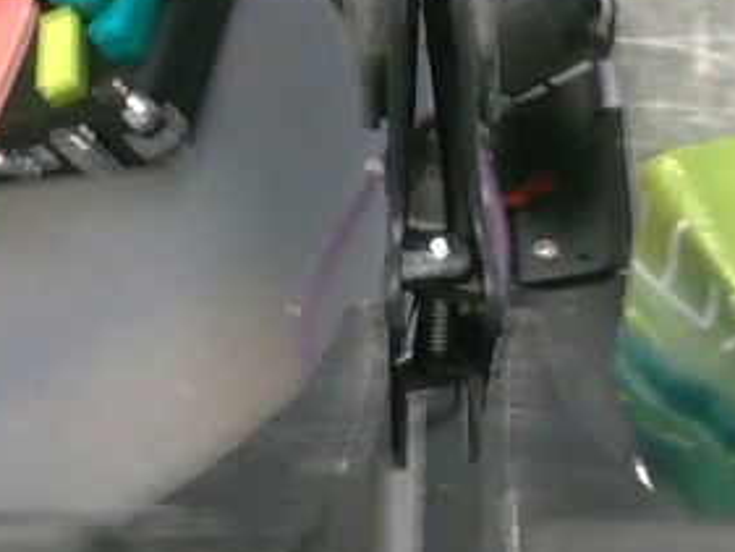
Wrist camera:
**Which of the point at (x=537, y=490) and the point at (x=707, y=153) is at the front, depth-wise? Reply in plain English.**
The point at (x=537, y=490) is closer.

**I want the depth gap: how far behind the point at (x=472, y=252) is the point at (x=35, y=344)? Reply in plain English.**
I'd say 55.1 cm.

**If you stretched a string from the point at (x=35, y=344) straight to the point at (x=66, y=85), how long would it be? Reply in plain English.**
Roughly 16.7 cm.

